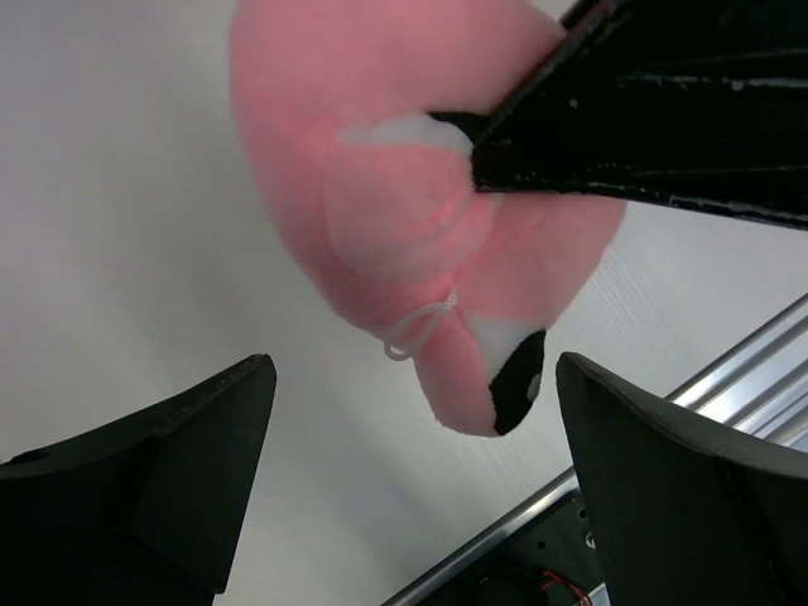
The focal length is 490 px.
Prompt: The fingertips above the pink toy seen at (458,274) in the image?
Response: no

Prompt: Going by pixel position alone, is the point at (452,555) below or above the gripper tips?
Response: below

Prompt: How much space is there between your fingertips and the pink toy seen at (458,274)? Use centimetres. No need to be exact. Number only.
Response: 4

